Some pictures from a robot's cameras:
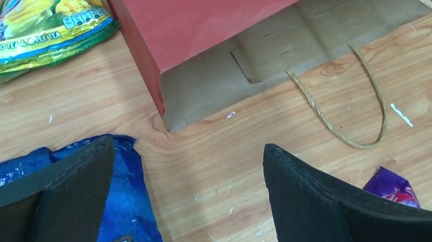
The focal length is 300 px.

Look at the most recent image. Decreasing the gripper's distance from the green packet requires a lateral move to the left.
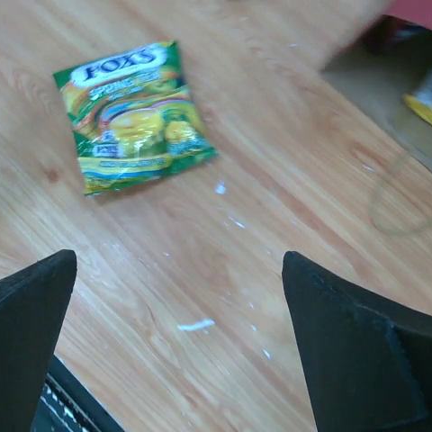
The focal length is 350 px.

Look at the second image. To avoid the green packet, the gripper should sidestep right.
